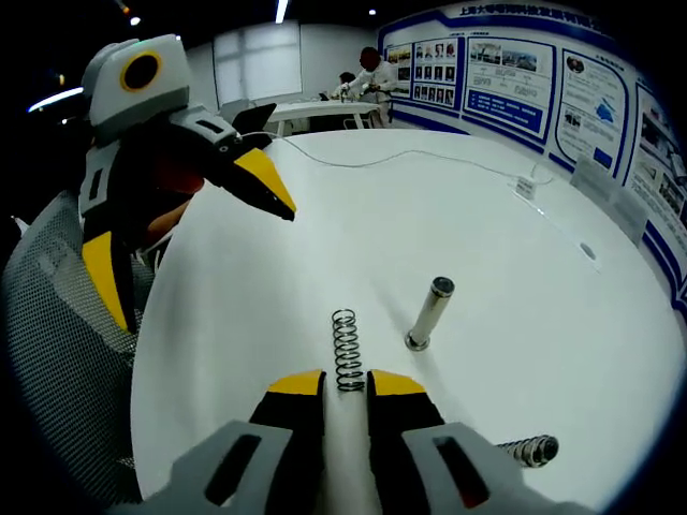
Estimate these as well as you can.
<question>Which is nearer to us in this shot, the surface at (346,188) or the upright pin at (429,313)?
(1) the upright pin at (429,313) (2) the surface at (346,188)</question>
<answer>1</answer>
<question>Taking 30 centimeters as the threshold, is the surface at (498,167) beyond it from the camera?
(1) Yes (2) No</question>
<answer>1</answer>
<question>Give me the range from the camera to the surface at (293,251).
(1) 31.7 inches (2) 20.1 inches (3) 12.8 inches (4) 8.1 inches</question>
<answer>4</answer>
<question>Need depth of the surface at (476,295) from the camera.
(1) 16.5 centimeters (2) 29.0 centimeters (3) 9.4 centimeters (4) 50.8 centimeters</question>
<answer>1</answer>
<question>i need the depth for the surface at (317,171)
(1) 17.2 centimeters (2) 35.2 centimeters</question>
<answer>2</answer>
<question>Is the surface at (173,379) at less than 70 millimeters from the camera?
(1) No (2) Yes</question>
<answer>1</answer>
